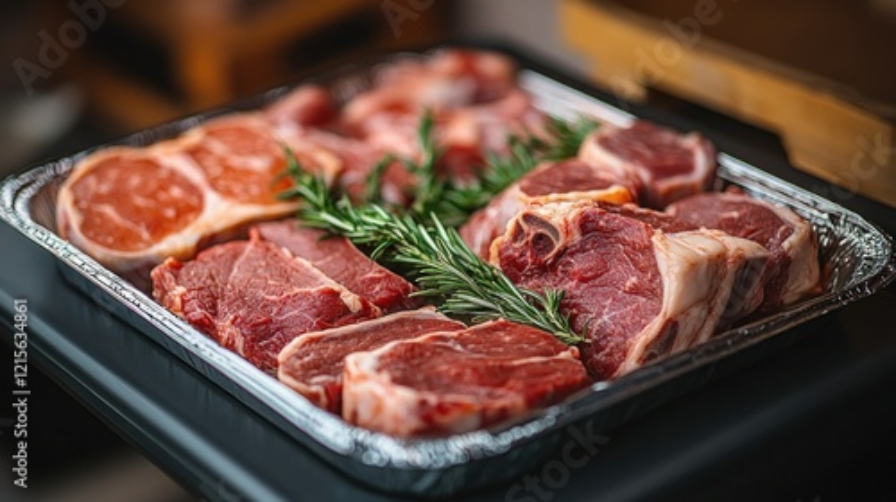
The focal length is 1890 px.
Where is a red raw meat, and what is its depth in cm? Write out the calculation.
Location: (631, 276)
Edge pixels: (495, 248), (753, 305)
Apparent size = sqrt((753 - 495)**2 + (305 - 248)**2) = 264 px
Actual size ~ 9.3 cm
Distance = focal length * actual size / apparent size = 1890 * 9.3 / 264 = 66.6 cm
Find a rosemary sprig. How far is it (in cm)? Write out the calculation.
Location: (430, 260)
Edge pixels: (291, 174), (581, 339)
Apparent size = sqrt((581 - 291)**2 + (339 - 174)**2) = 334 px
Actual size ~ 12.3 cm
Distance = focal length * actual size / apparent size = 1890 * 12.3 / 334 = 69.6 cm
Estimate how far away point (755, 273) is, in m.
0.668
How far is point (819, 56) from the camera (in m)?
0.816
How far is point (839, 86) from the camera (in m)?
0.791
